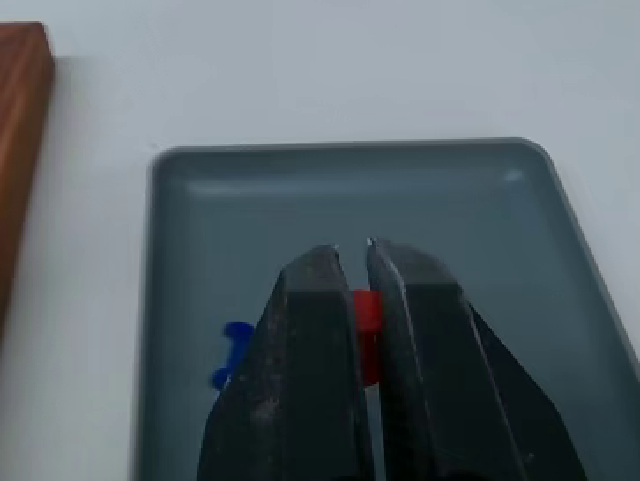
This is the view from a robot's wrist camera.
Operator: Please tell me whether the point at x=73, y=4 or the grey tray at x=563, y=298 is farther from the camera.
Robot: The point at x=73, y=4 is further.
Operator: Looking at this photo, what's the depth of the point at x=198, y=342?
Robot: Somewhere near 14.6 cm.
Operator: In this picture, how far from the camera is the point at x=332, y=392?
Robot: The depth is 6.6 cm.
